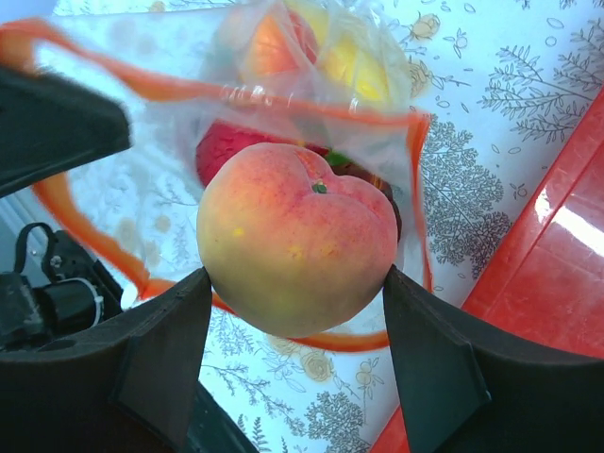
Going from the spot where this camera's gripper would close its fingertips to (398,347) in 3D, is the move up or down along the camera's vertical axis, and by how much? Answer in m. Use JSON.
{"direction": "down", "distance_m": 0.021}

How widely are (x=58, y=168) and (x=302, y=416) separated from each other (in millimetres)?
300

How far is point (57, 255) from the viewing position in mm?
462

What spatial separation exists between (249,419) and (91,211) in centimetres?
30.0

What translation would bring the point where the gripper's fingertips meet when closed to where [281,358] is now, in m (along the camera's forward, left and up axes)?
(0.194, 0.018, -0.099)

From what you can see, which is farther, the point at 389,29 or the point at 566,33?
the point at 389,29

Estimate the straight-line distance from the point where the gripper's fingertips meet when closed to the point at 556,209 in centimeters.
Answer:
13.6

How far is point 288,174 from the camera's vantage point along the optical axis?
0.133 meters

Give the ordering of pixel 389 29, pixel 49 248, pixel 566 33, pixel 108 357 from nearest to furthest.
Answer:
pixel 108 357, pixel 566 33, pixel 389 29, pixel 49 248

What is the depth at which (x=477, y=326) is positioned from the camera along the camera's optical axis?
8.9 centimetres

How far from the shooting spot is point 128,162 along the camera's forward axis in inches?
16.10

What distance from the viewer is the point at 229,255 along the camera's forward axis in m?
0.128

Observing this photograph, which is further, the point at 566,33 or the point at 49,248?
the point at 49,248

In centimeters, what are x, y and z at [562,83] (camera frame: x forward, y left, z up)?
(24.2, -17.1, 9.7)

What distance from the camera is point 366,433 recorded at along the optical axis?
0.313m

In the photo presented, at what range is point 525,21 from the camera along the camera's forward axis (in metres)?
0.248

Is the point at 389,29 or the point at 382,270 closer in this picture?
the point at 382,270

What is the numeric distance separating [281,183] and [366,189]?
0.124ft

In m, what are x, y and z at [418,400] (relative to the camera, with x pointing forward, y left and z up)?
(0.105, -0.033, -0.048)

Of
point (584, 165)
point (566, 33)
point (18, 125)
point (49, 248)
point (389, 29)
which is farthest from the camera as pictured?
point (49, 248)

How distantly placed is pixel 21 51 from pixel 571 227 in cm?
29.6

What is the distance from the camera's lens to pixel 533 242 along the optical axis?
18.8 cm

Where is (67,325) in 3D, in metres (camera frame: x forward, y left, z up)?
(0.387, 0.248, -0.100)

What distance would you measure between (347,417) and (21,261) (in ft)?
1.471

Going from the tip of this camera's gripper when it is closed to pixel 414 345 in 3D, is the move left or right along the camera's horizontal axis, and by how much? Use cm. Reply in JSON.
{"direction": "right", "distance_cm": 3.4}

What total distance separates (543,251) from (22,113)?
11.30 inches

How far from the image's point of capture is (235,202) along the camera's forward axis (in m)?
0.128
